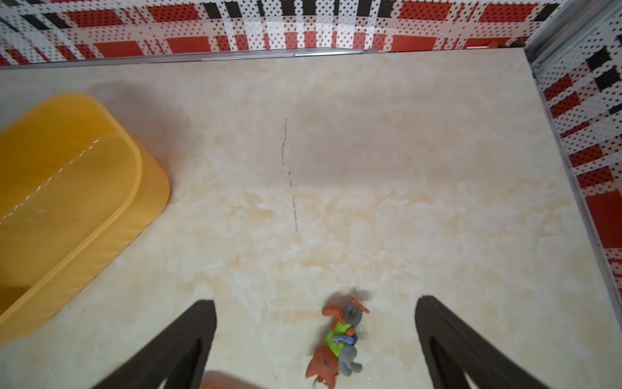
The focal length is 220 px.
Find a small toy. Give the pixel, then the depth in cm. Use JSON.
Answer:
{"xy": [337, 340], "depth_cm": 21.7}

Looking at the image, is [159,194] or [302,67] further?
[302,67]

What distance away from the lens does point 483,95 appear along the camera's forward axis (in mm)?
321

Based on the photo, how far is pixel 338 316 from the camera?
22.7cm

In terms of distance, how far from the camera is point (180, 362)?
0.250 ft

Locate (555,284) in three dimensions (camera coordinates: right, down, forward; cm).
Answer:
(27.7, 9.8, 24.7)

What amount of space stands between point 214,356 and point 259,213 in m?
0.150

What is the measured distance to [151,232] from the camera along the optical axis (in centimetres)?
26.9

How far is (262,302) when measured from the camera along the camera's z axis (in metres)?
0.247

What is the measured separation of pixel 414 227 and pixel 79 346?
397 mm

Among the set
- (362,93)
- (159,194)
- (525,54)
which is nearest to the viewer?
(159,194)

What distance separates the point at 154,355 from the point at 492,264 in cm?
32.2

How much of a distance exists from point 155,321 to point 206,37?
368 mm

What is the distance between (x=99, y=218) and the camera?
276mm

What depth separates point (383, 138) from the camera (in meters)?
0.302

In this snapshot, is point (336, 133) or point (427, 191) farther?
point (336, 133)

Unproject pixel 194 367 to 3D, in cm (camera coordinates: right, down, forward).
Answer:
(-4.5, 6.2, 8.3)

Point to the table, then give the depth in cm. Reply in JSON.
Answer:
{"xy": [371, 169], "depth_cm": 28.9}

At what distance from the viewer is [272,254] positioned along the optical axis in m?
0.261
